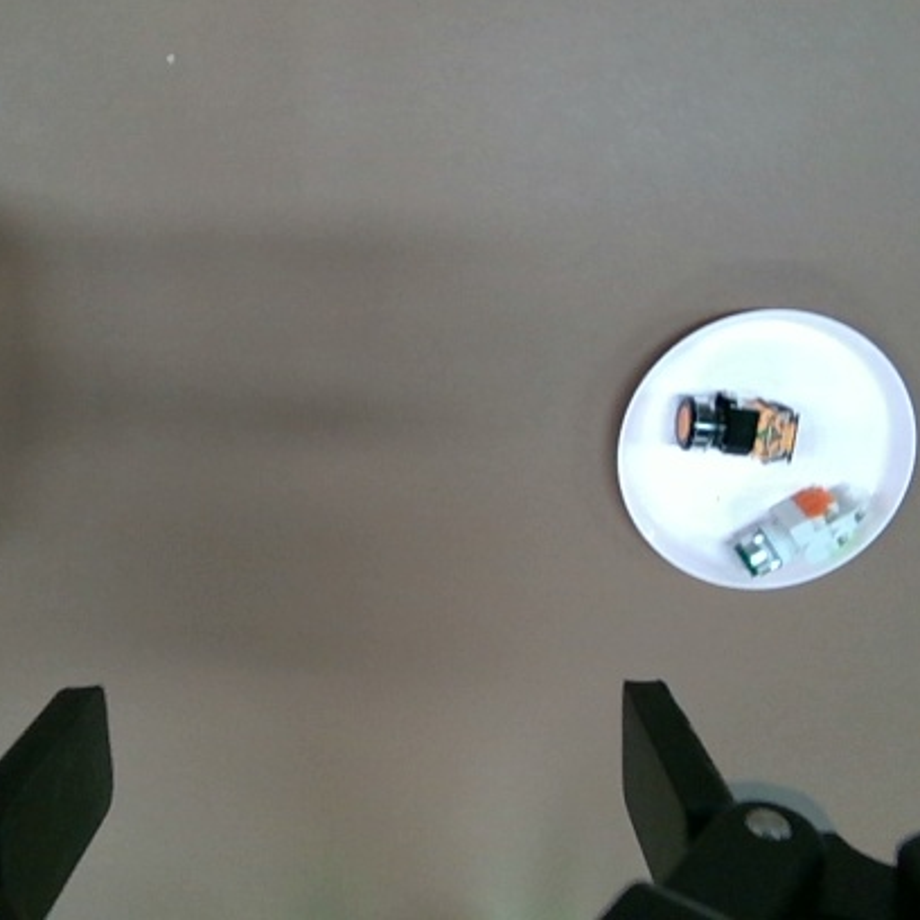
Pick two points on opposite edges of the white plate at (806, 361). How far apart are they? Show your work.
Actual size ~ 18.7 cm
Edge pixels: (632, 517), (902, 381)
Apparent size = sqrt((902 - 632)**2 + (517 - 381)**2) = 302 px
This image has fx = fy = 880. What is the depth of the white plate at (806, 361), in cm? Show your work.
Depth = focal length * actual size / apparent size = 880 * 18.7 / 302 = 54.5 cm
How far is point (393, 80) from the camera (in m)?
0.53
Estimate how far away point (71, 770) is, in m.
0.13
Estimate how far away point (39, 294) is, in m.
0.57
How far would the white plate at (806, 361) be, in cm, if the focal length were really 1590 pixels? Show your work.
Depth = focal length * actual size / apparent size = 1590 * 18.7 / 302 = 98.5 cm
